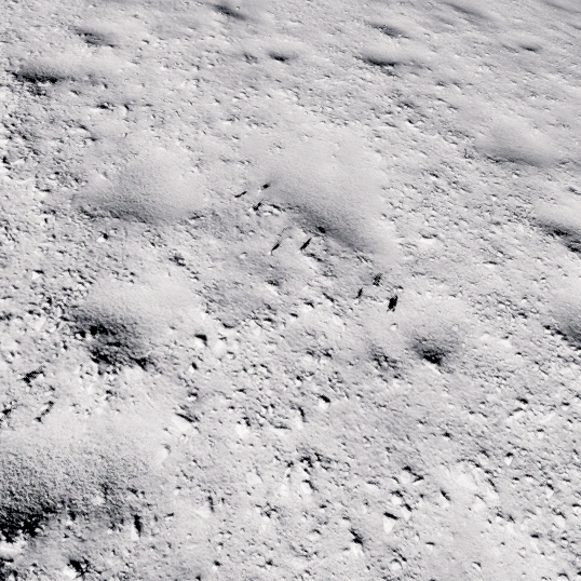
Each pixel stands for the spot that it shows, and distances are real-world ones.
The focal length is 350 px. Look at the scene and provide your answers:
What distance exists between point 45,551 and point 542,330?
3.57m

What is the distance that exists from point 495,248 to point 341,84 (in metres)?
2.77

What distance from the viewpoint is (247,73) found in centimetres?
428

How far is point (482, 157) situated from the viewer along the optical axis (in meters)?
3.87

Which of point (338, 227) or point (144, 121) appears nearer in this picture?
point (338, 227)

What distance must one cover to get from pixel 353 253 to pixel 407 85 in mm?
2950

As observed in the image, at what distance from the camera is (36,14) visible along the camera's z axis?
4.56m

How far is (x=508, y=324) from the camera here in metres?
2.75

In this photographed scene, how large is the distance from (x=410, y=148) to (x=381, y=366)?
258 centimetres

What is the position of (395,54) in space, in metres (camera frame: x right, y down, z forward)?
(1.49, -3.32, 4.97)

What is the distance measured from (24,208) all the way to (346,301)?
107 inches

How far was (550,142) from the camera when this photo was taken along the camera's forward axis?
4.19m

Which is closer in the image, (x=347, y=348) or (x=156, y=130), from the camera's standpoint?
(x=347, y=348)

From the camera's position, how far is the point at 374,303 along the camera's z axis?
273 centimetres

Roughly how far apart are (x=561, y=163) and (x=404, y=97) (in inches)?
77.1

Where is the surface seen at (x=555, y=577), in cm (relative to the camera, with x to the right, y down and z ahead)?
(150, 162, 190)

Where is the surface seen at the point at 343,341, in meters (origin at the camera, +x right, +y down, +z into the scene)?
(0.40, 0.38, 2.53)

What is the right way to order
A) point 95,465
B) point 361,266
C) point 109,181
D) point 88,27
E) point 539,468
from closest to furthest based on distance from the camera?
point 95,465, point 539,468, point 361,266, point 109,181, point 88,27

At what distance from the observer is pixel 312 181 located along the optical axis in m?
3.39

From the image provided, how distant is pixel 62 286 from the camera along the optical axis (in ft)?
8.28

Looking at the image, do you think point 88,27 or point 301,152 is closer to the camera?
point 301,152

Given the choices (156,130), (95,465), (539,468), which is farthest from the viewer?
(156,130)

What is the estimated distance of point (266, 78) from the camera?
4.27m
